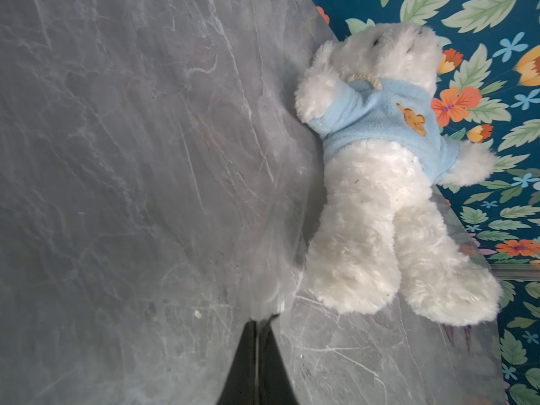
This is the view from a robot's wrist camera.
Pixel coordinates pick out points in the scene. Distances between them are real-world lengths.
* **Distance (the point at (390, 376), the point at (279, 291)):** 0.204 m
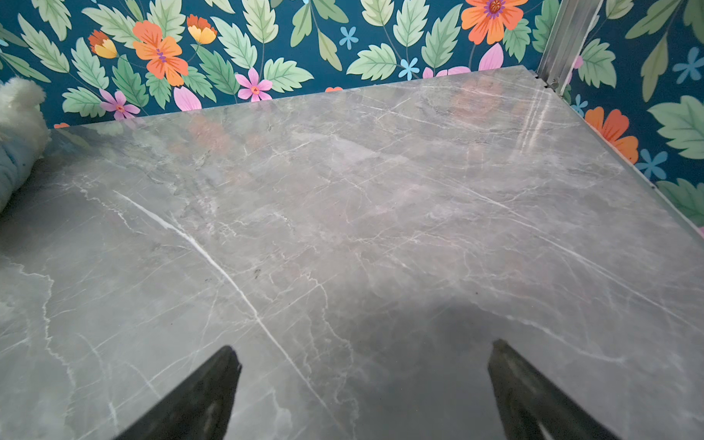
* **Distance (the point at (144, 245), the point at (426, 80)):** 0.413 m
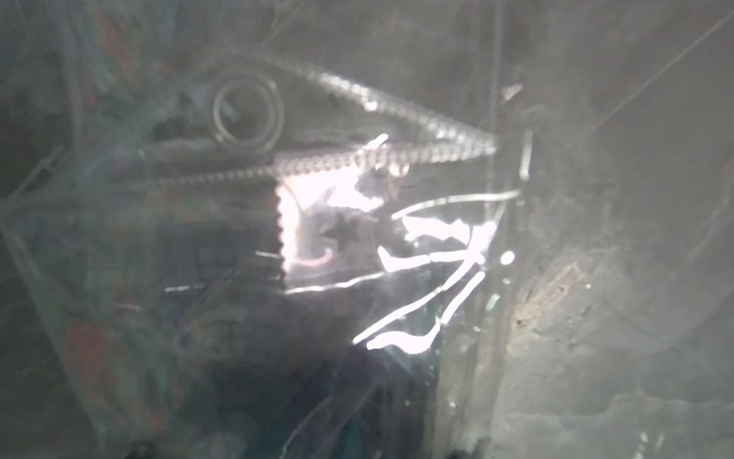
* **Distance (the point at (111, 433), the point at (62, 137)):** 0.095 m
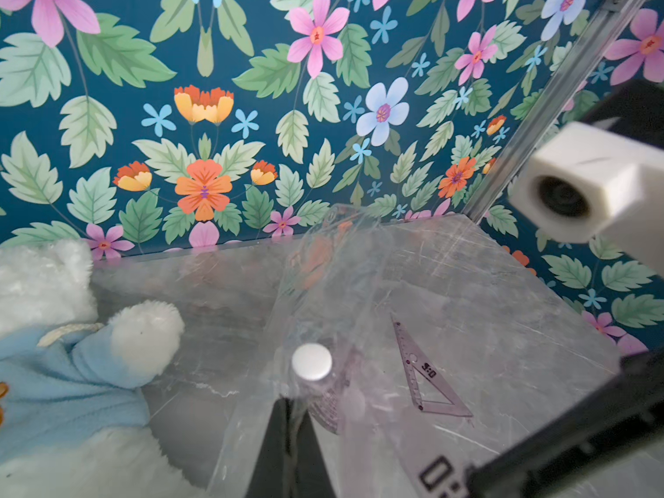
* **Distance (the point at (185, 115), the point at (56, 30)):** 0.113 m
